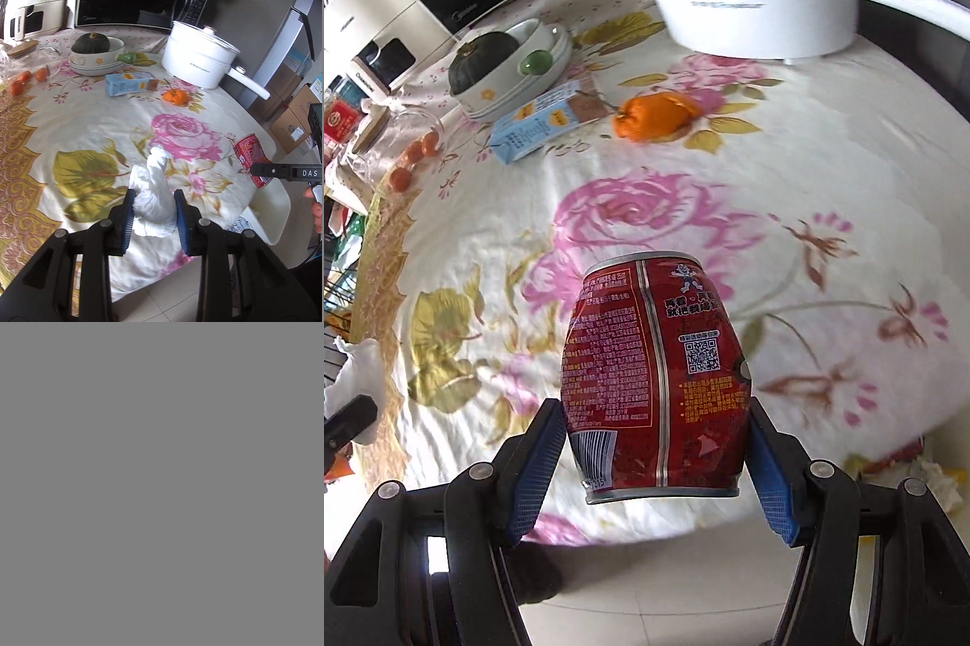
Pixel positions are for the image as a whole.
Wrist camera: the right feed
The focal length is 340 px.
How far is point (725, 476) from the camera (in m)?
0.094
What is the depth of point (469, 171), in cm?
34.2
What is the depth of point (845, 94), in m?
0.212
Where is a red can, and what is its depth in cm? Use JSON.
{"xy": [655, 382], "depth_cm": 9.9}
